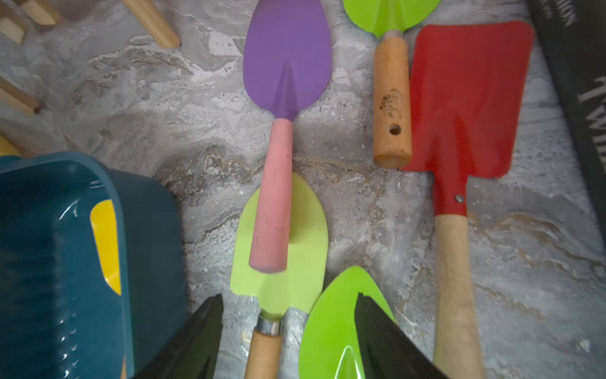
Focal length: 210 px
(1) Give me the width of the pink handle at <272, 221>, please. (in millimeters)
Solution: 22 millimetres
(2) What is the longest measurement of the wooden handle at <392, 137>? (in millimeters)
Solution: 92 millimetres
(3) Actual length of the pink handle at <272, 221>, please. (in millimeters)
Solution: 103 millimetres
